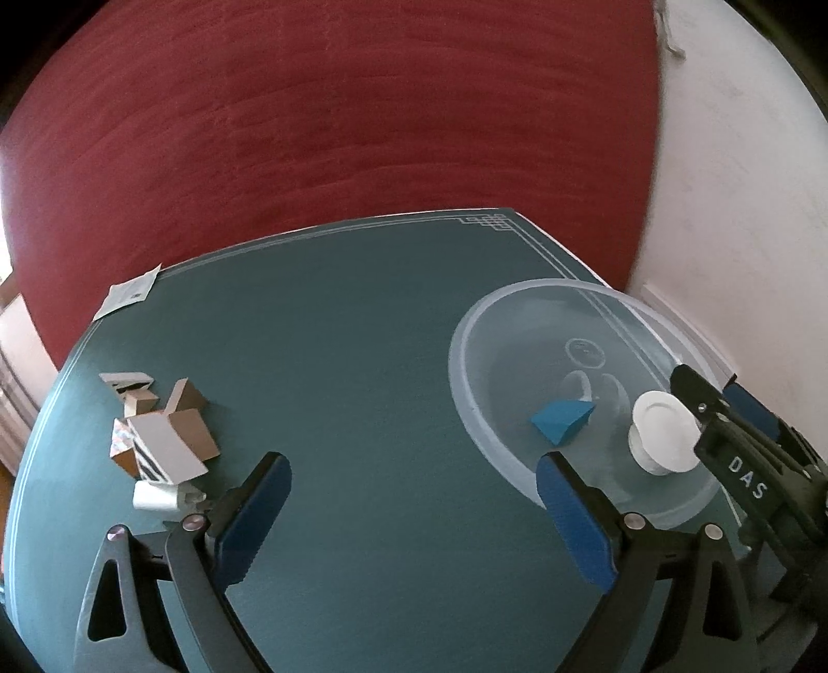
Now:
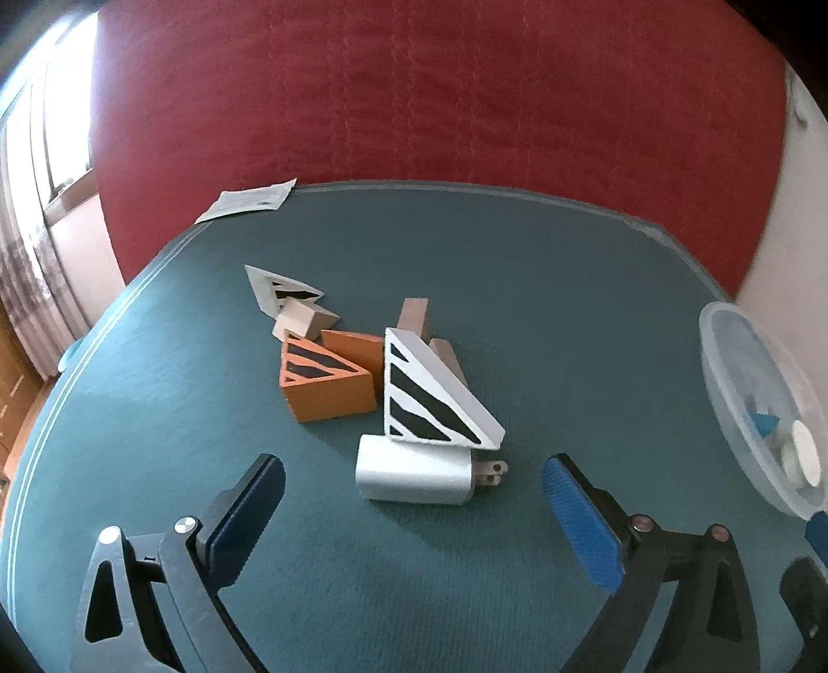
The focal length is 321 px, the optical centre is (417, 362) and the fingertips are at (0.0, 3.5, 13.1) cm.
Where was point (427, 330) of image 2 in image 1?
[188, 402]
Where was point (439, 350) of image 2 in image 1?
[173, 420]
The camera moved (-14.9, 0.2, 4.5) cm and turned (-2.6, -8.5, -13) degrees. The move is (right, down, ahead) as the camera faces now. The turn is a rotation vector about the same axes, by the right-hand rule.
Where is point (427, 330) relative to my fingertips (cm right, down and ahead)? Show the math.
Same point in image 1: (188, 402)
Lens distortion: too large to triangulate
Depth ≈ 17.1 cm
Right of the camera = (x − centre x) × depth ÷ focal length = (427 − 417) × 17.1 ÷ 321 = 0.5 cm
Down from the camera = (y − centre y) × depth ÷ focal length = (330 − 362) × 17.1 ÷ 321 = -1.7 cm
Offset = (right, down, depth) − fingertips = (0.5, -1.7, 17.1) − (0.0, 3.5, 13.1) = (0.5, -5.2, 4.0) cm
Between the fingers? no
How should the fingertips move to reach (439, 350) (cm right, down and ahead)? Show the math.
Same point in image 1: (173, 420)
Lens distortion: too large to triangulate
Depth ≈ 14.9 cm
Right of the camera = (x − centre x) × depth ÷ focal length = (439 − 417) × 14.9 ÷ 321 = 1.0 cm
Down from the camera = (y − centre y) × depth ÷ focal length = (350 − 362) × 14.9 ÷ 321 = -0.6 cm
Offset = (right, down, depth) − fingertips = (1.0, -0.6, 14.9) − (0.0, 3.5, 13.1) = (1.0, -4.1, 1.8) cm
Between the fingers? no
